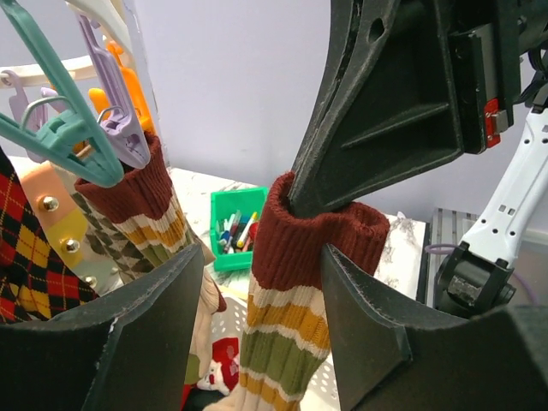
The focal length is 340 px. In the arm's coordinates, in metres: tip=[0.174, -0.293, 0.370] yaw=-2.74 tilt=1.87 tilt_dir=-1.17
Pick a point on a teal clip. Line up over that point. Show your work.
Teal clip: at (74, 126)
Where the gripper would land: (261, 252)
Gap right in the picture ≈ -0.057 m
Gap up in the picture ≈ -0.011 m (measured in the arm's xy plane; from this camera angle, the point appears above the landing spot)
Picture right, in the arm's axes = (cos(yaw), sin(yaw)) = (cos(-2.74), sin(-2.74)) = (-0.920, -0.391)
Picture up, in the arm's axes = (-sin(yaw), cos(yaw)) = (0.391, -0.920)
Move = gap right · picture right + gap up · picture up = -0.057 · (-0.920, -0.391) + (-0.011) · (0.391, -0.920) = (0.048, 0.032) m
Goal = tip + move = (0.174, -0.293) + (0.048, 0.032) = (0.222, -0.261) m
Length of the move = √(0.048² + 0.032²) = 0.058 m
Lined up already (within 0.02 m)? 0.058 ≥ 0.02, so no
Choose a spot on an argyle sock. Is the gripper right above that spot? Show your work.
Argyle sock: at (44, 290)
Where the gripper would land: (261, 252)
Gap right in the picture ≈ -0.274 m
Gap up in the picture ≈ 0.164 m (measured in the arm's xy plane; from this camera angle, the point appears below the landing spot)
Picture right, in the arm's axes = (cos(yaw), sin(yaw)) = (cos(-2.74), sin(-2.74)) = (-0.920, -0.391)
Picture up, in the arm's axes = (-sin(yaw), cos(yaw)) = (0.391, -0.920)
Move = gap right · picture right + gap up · picture up = -0.274 · (-0.920, -0.391) + 0.164 · (0.391, -0.920) = (0.316, -0.044) m
Goal = tip + move = (0.174, -0.293) + (0.316, -0.044) = (0.490, -0.337) m
Length of the move = √(0.316² + (-0.044)²) = 0.319 m
Lined up (within 0.02 m)? 0.319 ≥ 0.02, so no
